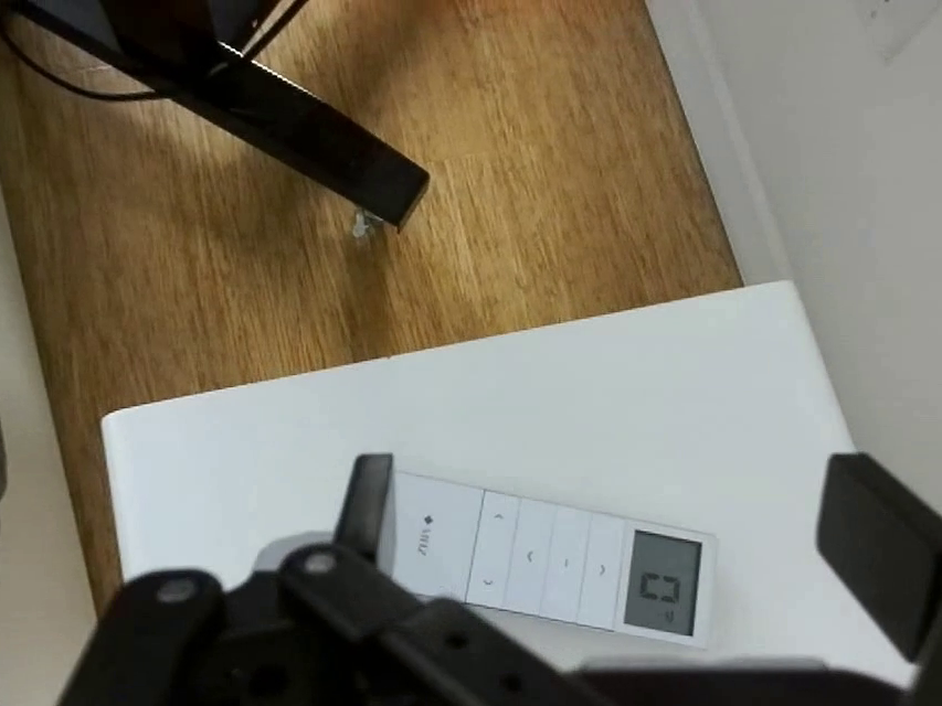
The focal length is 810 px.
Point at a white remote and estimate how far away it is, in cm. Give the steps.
Position in the image: (563, 562)
Edges: (539, 617), (562, 505)
Size in pixels = sqrt((562 - 539)^2 + (617 - 505)^2) = 114 px
Real size: about 4.4 cm
Depth = focal length * real size / size in pixels = 810 * 4.4 / 114 = 31.3 cm
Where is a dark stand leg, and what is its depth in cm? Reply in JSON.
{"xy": [318, 143], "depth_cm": 87.7}
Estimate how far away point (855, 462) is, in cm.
15.0
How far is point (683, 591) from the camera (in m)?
0.312
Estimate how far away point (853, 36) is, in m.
0.785
